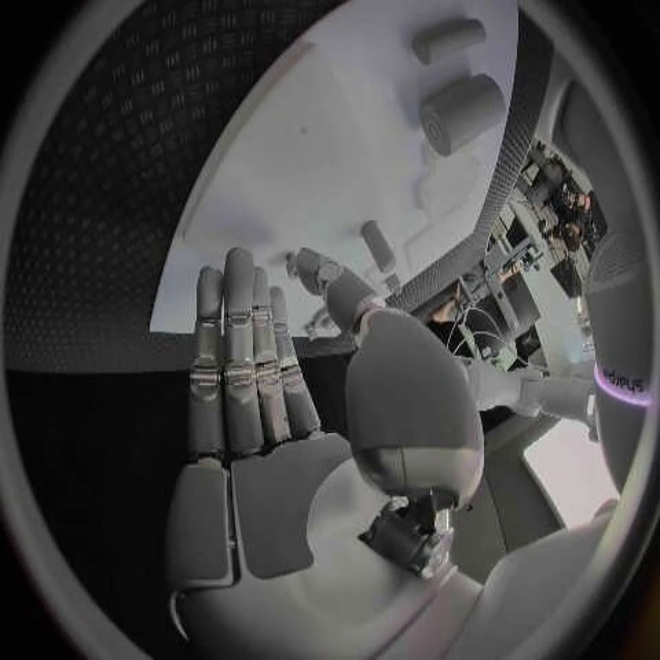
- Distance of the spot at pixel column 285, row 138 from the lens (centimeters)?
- Approximately 7.1 centimeters.
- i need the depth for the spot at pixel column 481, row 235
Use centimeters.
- Approximately 34.9 centimeters.
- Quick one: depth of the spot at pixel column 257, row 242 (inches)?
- Approximately 4.7 inches.
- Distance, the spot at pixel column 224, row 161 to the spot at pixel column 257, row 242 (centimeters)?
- Approximately 5.5 centimeters.
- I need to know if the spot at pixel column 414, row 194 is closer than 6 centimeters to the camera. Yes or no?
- No.
